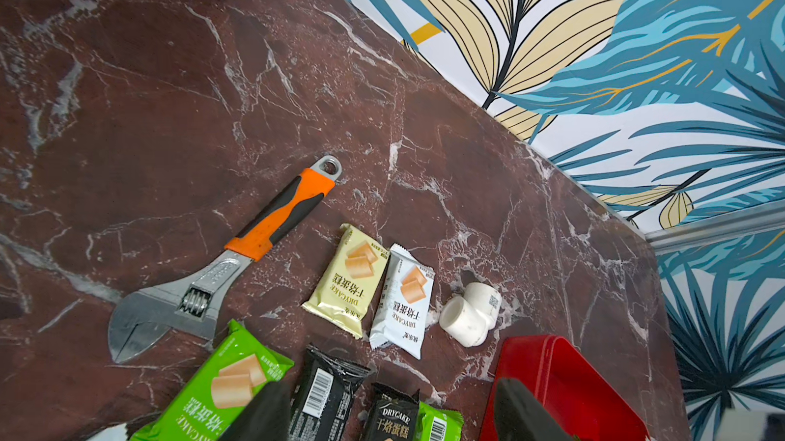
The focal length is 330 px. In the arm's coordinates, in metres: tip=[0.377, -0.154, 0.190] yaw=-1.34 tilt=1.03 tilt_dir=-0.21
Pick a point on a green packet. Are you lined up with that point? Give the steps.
Green packet: at (242, 364)
Going straight down, the gripper lands at: (246, 376)
Offset right in the picture: about -0.003 m
Offset up in the picture: about 0.007 m
Picture right, in the arm's axes = (cos(yaw), sin(yaw)) = (cos(-1.34), sin(-1.34)) = (0.229, -0.973)
Picture up, in the arm's axes = (-sin(yaw), cos(yaw)) = (0.973, 0.229)
Move = offset right * picture right + offset up * picture up = -0.003 * (0.229, -0.973) + 0.007 * (0.973, 0.229) = (0.006, 0.005) m
Goal = tip + move = (0.377, -0.154) + (0.006, 0.005) = (0.383, -0.149) m
Length of the move = sqrt(0.006^2 + 0.005^2) = 0.008 m
Lined up (within 0.02 m)? 0.008 < 0.02, so yes
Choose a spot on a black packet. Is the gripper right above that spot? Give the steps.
Black packet: at (393, 415)
Going straight down, the gripper lands at: (246, 376)
Offset right in the picture: about 0.112 m
Offset up in the picture: about -0.027 m
Picture right, in the arm's axes = (cos(yaw), sin(yaw)) = (cos(-1.34), sin(-1.34)) = (0.229, -0.973)
Picture up, in the arm's axes = (-sin(yaw), cos(yaw)) = (0.973, 0.229)
Move = offset right * picture right + offset up * picture up = 0.112 * (0.229, -0.973) + (-0.027) * (0.973, 0.229) = (-0.001, -0.115) m
Goal = tip + move = (0.377, -0.154) + (-0.001, -0.115) = (0.376, -0.269) m
Length of the move = sqrt((-0.001)^2 + (-0.115)^2) = 0.115 m
Lined up (within 0.02 m)? 0.115 >= 0.02, so no
